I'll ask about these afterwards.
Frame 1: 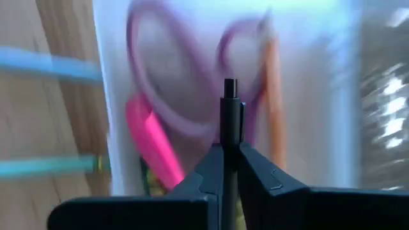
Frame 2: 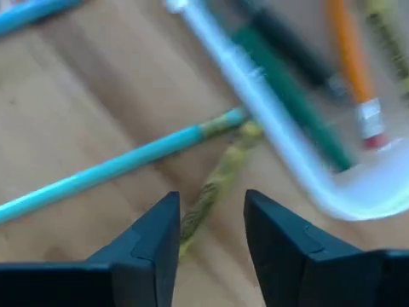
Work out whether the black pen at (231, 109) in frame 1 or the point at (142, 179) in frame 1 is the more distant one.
The point at (142, 179) in frame 1, by depth.
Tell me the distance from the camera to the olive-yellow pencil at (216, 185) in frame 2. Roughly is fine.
Maybe 13 centimeters.
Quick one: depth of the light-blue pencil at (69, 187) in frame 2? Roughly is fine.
The light-blue pencil at (69, 187) in frame 2 sits about 12 centimeters away.
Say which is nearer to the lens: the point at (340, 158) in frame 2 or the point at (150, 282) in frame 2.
The point at (150, 282) in frame 2 is closer to the camera.
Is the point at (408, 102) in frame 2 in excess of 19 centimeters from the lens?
no
